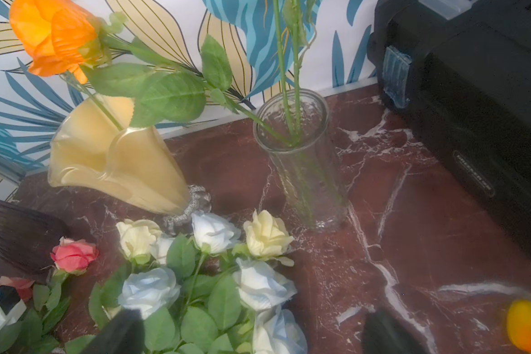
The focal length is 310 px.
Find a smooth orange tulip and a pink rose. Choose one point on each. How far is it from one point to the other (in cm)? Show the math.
Smooth orange tulip: pixel (530, 332), depth ≈ 29.0 cm
Pink rose: pixel (72, 254), depth ≈ 53.5 cm
Difference across the image ≈ 57.9 cm
Depth difference = 53.5 - 29.0 = 24.5 cm
Total distance = √(difference across the image² + depth difference²) = √(57.9² + 24.5²) = 62.9 cm
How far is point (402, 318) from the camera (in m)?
0.353
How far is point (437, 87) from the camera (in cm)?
34.3
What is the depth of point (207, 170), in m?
0.580
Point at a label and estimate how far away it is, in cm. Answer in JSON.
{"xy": [461, 160], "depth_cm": 36.6}
